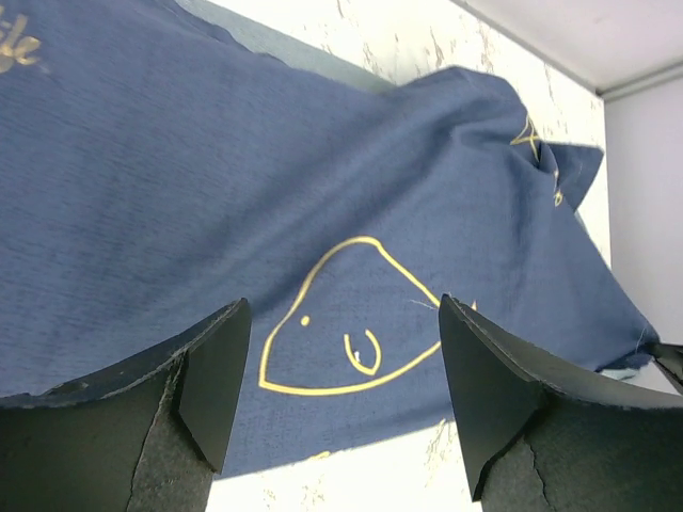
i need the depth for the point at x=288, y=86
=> 29.3 centimeters or so.
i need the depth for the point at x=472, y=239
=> 37.5 centimeters or so.
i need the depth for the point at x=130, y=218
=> 21.7 centimeters or so.
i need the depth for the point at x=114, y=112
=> 21.9 centimeters or so.
